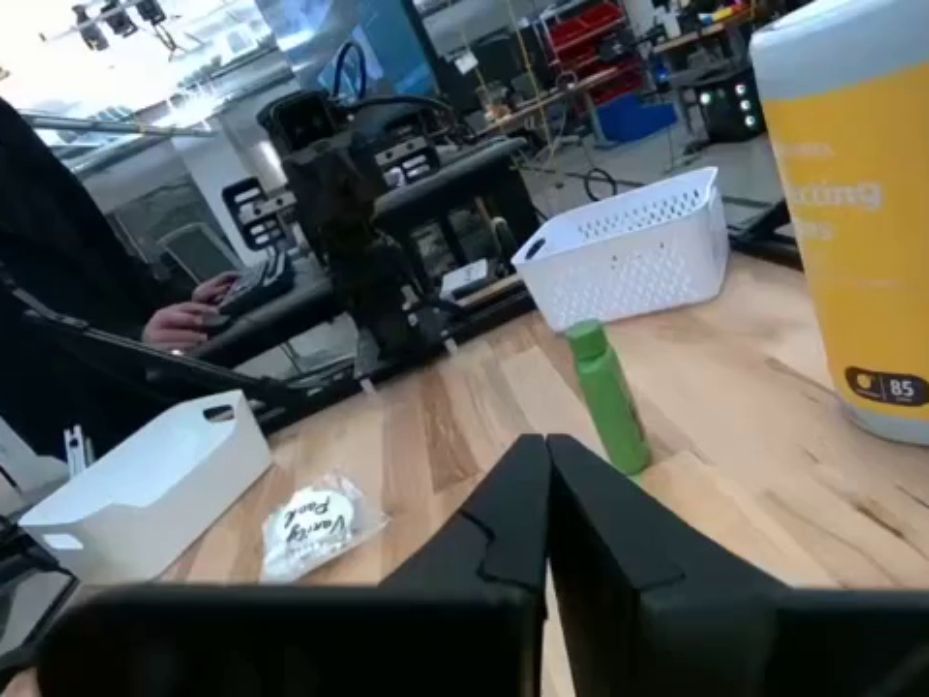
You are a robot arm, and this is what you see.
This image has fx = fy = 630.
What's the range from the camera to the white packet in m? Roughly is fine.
approximately 0.45 m

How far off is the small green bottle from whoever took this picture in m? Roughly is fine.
approximately 0.37 m

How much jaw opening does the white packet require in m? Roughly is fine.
approximately 0.08 m

